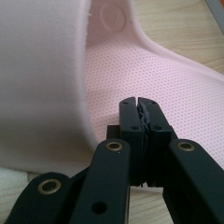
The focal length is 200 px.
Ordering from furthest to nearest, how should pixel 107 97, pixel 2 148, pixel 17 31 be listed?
pixel 107 97, pixel 2 148, pixel 17 31

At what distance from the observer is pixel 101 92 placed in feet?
0.38

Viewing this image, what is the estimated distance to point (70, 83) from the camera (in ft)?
0.25

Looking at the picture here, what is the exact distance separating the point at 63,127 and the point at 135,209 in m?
0.08

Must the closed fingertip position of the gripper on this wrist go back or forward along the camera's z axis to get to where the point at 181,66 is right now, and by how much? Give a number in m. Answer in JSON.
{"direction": "forward", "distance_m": 0.022}

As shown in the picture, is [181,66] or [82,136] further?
[181,66]

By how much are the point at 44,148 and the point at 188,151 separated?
0.06 metres

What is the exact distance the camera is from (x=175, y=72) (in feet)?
0.43

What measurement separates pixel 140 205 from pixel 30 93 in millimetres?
95

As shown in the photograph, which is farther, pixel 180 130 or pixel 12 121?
pixel 180 130

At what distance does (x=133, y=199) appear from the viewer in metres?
0.12

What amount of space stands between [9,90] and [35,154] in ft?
0.10

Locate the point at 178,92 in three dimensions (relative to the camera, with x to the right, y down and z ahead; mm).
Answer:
(41, -12, 122)

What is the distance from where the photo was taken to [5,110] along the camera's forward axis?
83mm

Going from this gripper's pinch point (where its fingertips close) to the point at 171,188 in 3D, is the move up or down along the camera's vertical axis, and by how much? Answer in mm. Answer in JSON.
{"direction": "down", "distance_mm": 22}

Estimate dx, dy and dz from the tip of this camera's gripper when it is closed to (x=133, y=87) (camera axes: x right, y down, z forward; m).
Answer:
(0.000, -0.021, 0.008)

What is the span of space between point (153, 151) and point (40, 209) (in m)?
0.05

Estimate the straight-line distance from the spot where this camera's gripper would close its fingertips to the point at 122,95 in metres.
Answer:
0.02

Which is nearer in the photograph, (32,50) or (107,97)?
(32,50)

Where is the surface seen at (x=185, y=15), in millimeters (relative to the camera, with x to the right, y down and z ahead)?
(69, -91, 189)

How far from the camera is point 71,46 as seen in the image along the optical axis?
0.232ft

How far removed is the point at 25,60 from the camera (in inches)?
2.88

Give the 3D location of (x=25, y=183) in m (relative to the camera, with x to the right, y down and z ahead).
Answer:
(-0.046, 0.038, 0.108)

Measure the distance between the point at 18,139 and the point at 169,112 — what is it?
0.264 ft

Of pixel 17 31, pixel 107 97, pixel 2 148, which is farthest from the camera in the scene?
pixel 107 97

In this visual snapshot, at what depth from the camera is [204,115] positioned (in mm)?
118

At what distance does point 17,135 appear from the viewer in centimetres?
9.2
